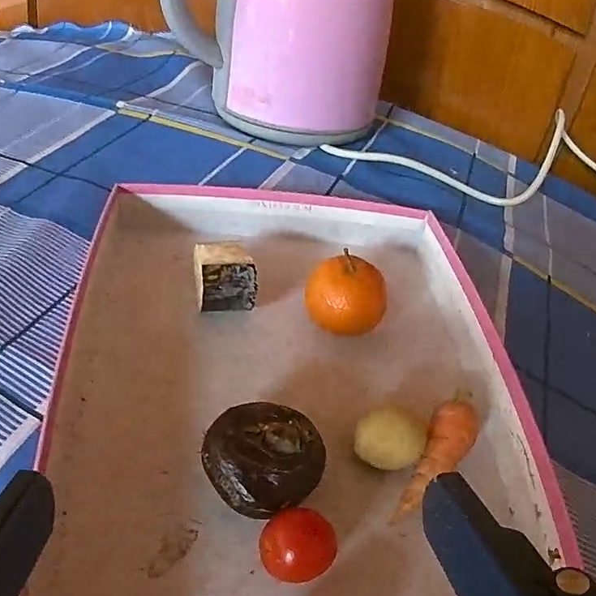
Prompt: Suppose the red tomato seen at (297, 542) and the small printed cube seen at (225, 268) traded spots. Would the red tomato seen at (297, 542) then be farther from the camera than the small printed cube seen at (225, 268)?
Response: yes

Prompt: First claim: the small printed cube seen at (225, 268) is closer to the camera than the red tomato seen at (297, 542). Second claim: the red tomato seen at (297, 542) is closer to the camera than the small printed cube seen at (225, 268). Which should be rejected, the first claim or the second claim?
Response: the first claim

